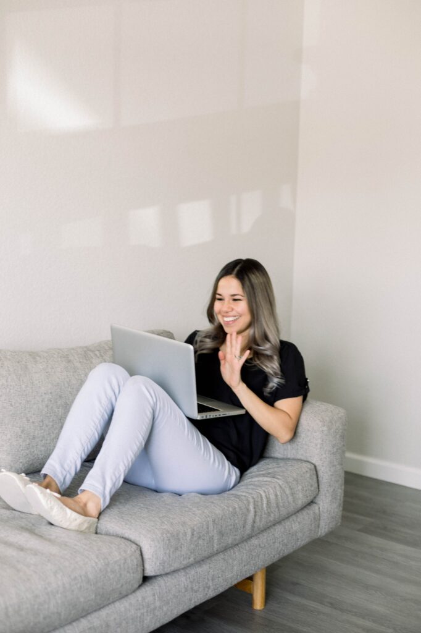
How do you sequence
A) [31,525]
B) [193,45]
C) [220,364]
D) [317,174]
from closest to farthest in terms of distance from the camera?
[31,525]
[220,364]
[193,45]
[317,174]

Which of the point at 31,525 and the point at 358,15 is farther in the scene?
the point at 358,15

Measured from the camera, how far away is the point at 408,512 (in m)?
3.36

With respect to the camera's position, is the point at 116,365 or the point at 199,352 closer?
the point at 116,365

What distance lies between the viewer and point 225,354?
8.14 ft

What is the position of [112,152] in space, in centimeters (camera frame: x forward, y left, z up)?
(301, 41, 68)

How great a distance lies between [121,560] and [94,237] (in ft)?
4.94

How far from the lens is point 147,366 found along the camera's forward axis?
2.37m

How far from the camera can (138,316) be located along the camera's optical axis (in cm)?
323

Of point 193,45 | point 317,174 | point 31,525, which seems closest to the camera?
point 31,525

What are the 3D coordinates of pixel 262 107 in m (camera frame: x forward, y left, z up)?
(3.84, -0.28, 1.10)

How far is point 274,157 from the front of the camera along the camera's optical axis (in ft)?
13.0

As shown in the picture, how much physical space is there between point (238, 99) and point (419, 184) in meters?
1.00

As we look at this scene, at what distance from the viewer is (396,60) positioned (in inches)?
144

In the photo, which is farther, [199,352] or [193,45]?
[193,45]

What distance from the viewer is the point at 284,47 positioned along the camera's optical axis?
3930 mm

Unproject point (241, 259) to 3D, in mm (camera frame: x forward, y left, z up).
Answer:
(2596, -111, 202)

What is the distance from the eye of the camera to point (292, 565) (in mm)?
2766

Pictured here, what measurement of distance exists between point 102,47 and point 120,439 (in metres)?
1.67

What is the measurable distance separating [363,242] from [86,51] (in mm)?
1758

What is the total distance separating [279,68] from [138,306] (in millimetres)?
1616

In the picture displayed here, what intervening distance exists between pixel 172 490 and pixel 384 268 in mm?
1974

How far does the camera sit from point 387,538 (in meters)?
3.04
